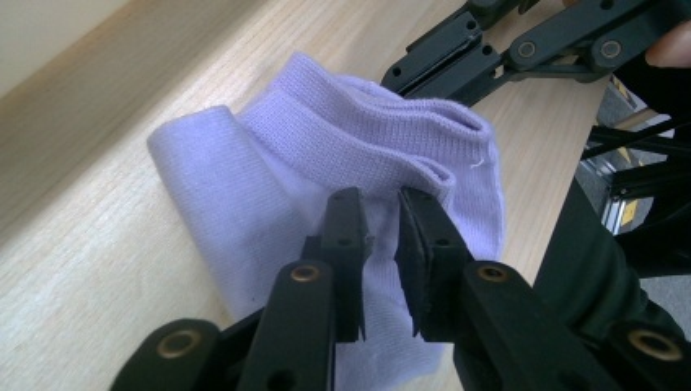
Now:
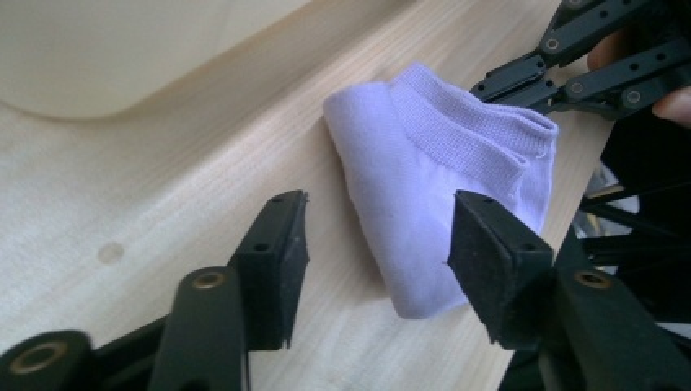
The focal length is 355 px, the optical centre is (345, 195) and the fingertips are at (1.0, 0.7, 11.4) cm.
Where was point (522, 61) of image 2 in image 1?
[448, 23]
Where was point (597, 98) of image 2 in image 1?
[564, 55]
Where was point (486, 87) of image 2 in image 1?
[403, 69]
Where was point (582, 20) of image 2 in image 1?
out of view
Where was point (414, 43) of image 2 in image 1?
[312, 19]
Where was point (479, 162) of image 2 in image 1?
[392, 182]
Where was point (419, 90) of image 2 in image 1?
[301, 95]
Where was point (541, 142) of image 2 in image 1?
[474, 146]
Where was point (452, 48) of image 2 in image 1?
[371, 14]
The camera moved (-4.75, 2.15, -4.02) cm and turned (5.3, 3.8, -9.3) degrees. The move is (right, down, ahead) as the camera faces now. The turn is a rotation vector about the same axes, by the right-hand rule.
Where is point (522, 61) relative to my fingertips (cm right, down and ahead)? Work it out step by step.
In image 1: (448, 23)
Lens distortion: small
Without the rotation = (448, 23) rotated by (-5.3, -3.8, 9.3) degrees = (442, 80)
Parallax in x = 442 − 522 = -80 px
Pixels from centre = 442 − 345 = 97 px
Depth = (focal length × move right − pixels from centre × move ahead) / parallax = (355 × (-4.75) − 97 × (-4.02)) / (-80) = (-1686.25 − (-389.94)) / (-80) = -1296.31 / (-80) = 16.2 cm
Right of the camera = (x − centre x) × depth / focal length = (522 − 345) × 16.2 / 355 = 8.1 cm
Down from the camera = (y − centre y) × depth / focal length = (61 − 195) × 16.2 / 355 = -6.1 cm
From the fingertips = (right, down, depth) − fingertips = (8.1, -6.1, 16.2) − (1.0, 0.7, 11.4) = (7.1, -6.8, 4.8) cm
Between the fingers? no
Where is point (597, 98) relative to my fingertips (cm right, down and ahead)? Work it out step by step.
In image 1: (564, 55)
Lens distortion: small
Without the rotation = (564, 55) rotated by (-5.3, -3.8, 9.3) degrees = (543, 129)
Parallax in x = 543 − 597 = -54 px
Pixels from centre = 543 − 345 = 198 px
Depth = (focal length × move right − pixels from centre × move ahead) / parallax = (355 × (-4.75) − 198 × (-4.02)) / (-54) = (-1686.25 − (-795.96)) / (-54) = -890.29 / (-54) = 16.5 cm
Right of the camera = (x − centre x) × depth / focal length = (597 − 345) × 16.5 / 355 = 11.7 cm
Down from the camera = (y − centre y) × depth / focal length = (98 − 195) × 16.5 / 355 = -4.5 cm
From the fingertips = (right, down, depth) − fingertips = (11.7, -4.5, 16.5) − (1.0, 0.7, 11.4) = (10.7, -5.2, 5.1) cm
Between the fingers? no
